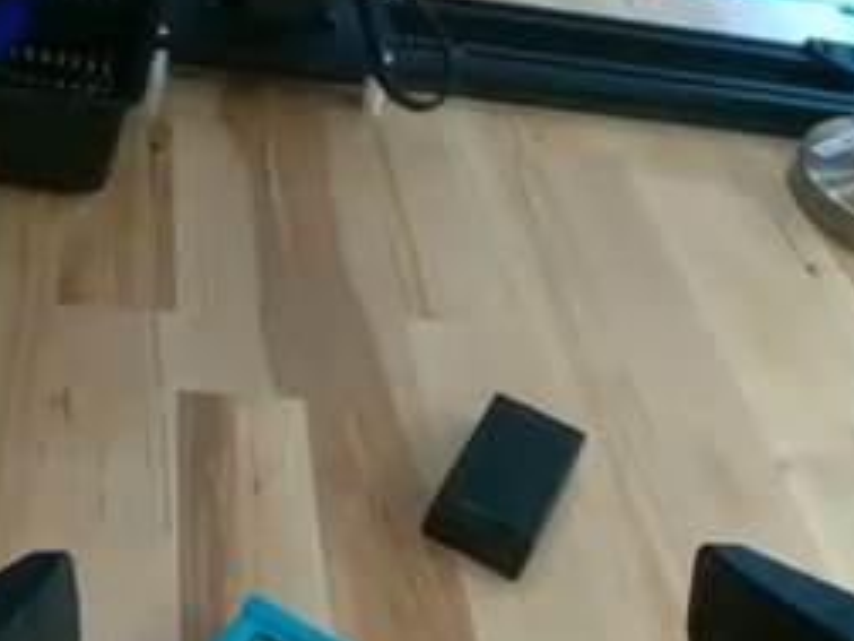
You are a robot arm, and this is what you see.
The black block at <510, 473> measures 1.3 inches across.
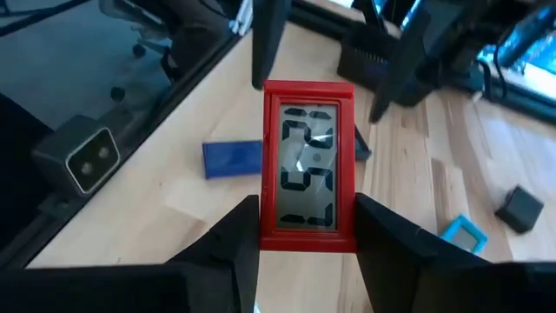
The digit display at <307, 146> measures 0.9 inches across.
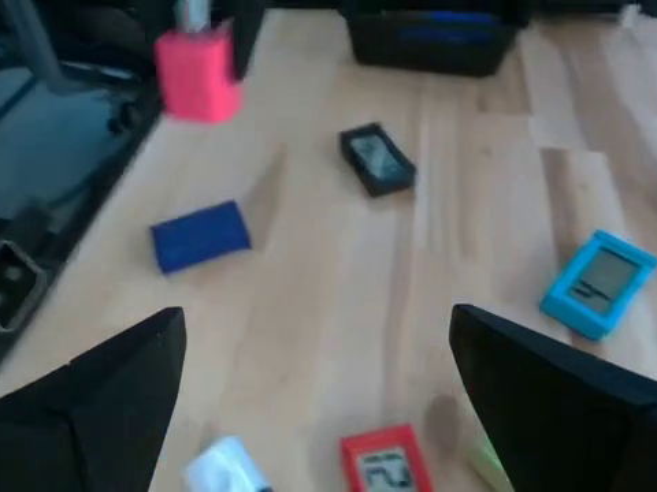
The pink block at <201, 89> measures 1.5 inches across.
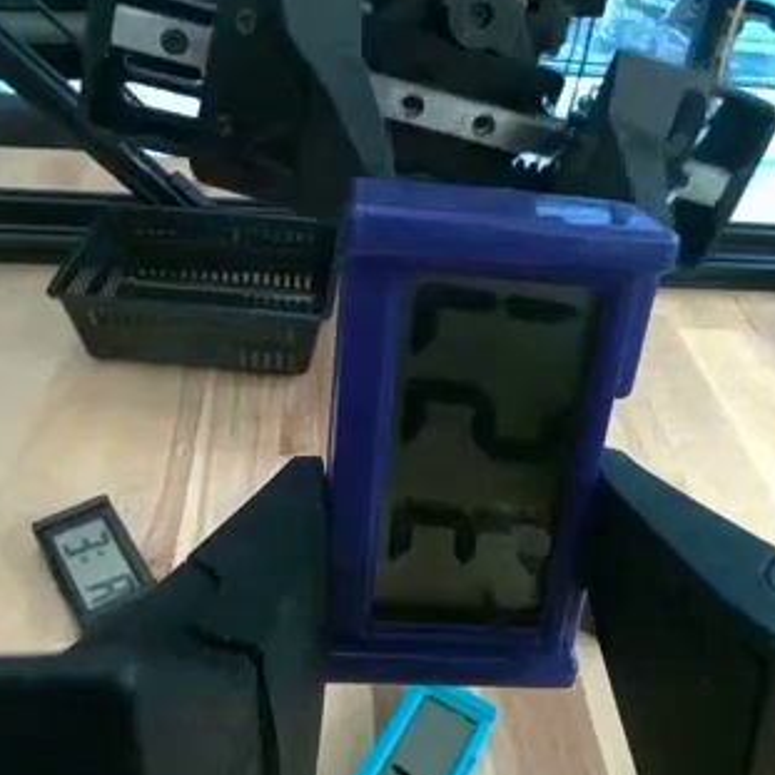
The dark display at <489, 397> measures 0.7 inches across.
